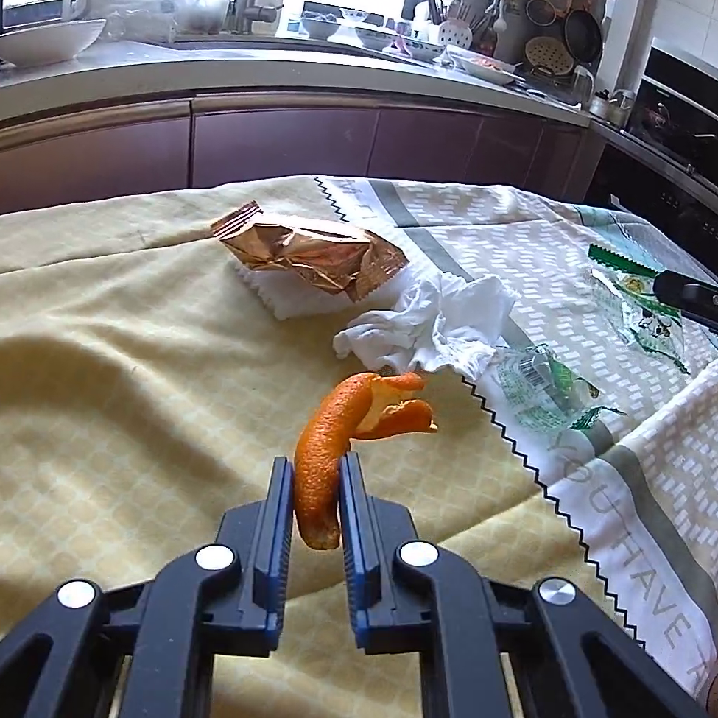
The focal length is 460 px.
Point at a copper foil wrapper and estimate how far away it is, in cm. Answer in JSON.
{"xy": [308, 253], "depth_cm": 23.4}
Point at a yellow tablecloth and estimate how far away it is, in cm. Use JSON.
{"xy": [13, 393], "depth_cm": 17.4}
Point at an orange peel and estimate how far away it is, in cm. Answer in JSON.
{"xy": [333, 448], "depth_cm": 12.6}
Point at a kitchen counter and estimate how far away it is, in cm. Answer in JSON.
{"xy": [234, 69], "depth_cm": 49.8}
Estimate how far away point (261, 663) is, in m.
0.118
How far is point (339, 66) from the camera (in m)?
0.581
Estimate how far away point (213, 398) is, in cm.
19.9
